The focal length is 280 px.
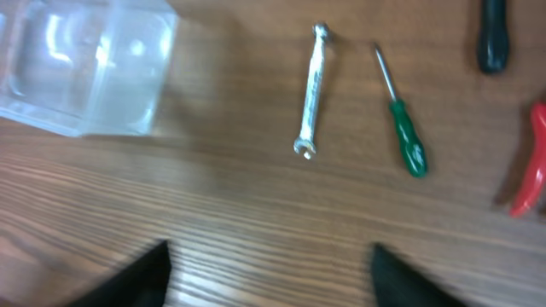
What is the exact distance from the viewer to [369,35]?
0.909ft

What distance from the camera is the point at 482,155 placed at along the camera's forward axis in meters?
0.244

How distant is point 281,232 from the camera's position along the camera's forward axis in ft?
0.956

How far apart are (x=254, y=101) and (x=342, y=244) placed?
0.576 feet

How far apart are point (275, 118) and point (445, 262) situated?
21.2 centimetres

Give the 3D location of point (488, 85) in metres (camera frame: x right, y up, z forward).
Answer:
(0.195, 0.060, 0.245)

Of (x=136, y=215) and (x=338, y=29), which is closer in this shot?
(x=338, y=29)

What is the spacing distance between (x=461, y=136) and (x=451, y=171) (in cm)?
3.4

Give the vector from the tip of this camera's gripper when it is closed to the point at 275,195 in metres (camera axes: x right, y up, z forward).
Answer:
(0.005, -0.011, 0.201)

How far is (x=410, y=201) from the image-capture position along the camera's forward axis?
25.8cm

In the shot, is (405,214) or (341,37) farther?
(341,37)

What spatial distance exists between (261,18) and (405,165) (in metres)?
0.221

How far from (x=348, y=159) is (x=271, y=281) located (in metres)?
0.151

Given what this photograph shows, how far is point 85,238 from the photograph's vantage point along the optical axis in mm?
367

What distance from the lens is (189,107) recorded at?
332mm

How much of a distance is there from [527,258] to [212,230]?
11.56 inches

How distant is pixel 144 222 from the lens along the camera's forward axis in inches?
13.43

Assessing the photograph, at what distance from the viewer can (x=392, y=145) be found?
265 mm

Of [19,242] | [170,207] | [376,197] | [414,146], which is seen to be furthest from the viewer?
[19,242]

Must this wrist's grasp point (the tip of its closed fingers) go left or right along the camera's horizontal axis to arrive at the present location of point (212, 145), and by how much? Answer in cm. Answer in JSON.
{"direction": "left", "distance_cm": 6.7}

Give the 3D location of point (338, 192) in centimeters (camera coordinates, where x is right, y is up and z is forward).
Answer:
(6.8, -4.0, 27.7)

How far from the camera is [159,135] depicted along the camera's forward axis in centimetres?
34.2

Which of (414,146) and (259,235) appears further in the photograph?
(259,235)

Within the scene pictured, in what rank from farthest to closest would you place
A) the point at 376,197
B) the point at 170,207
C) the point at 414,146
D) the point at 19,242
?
1. the point at 19,242
2. the point at 170,207
3. the point at 376,197
4. the point at 414,146

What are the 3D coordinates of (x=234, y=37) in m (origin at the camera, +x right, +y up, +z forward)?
(-0.042, 0.134, 0.320)

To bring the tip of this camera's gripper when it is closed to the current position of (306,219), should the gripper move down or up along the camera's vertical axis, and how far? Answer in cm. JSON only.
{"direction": "down", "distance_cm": 3.4}

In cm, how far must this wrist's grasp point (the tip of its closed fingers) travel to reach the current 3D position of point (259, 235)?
21.1
